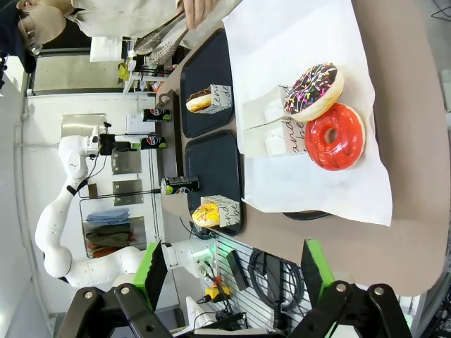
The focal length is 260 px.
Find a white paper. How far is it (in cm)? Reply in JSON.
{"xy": [277, 39], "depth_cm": 39.0}
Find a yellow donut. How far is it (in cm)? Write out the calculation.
Position in the image: (206, 216)
Opposite edges: (203, 205), (208, 226)
Size in pixels = √((208 - 203)² + (226 - 205)²) = 22 px
Actual size ≈ 5.2 cm
Depth = focal length × actual size / size in pixels = 260 × 5.2 / 22 = 61.5 cm
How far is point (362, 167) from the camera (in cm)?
28.2
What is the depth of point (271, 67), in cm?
41.1
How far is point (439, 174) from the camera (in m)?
0.205
